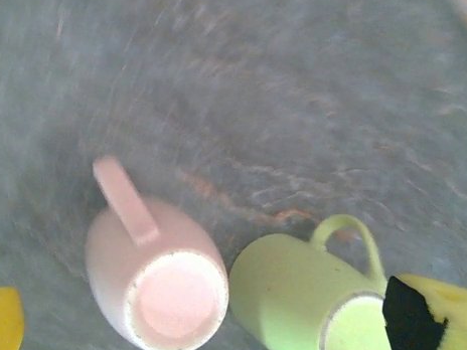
Query: Is the measured width of the handle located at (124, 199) below 3 cm?
[A] Yes [B] No
Result: [A]
Query: To get to the handle in this view, which way must the green mug slide, left or right?
[A] right [B] left
Result: [B]
Query: Using the green mug as the origin, is the handle up or down along the image's vertical axis?
[A] up [B] down
Result: [A]
